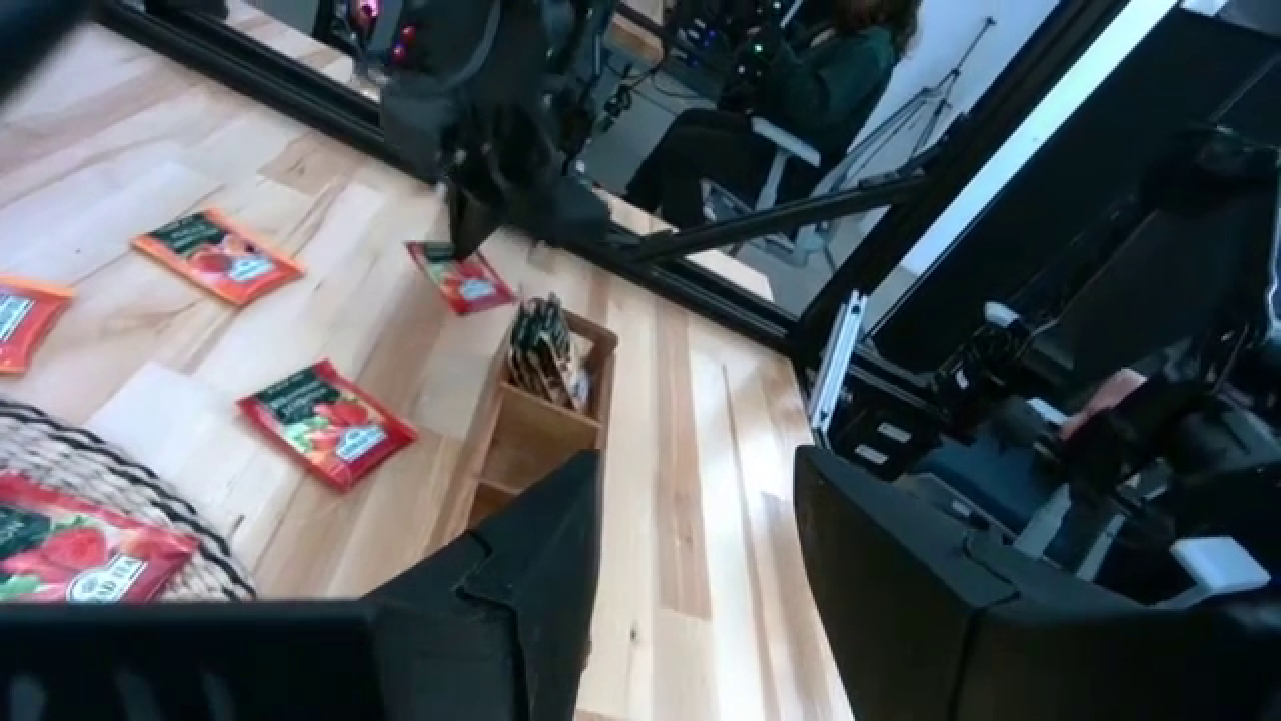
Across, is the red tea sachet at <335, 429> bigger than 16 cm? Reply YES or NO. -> NO.
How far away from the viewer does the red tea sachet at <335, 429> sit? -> It's about 36.4 cm away.
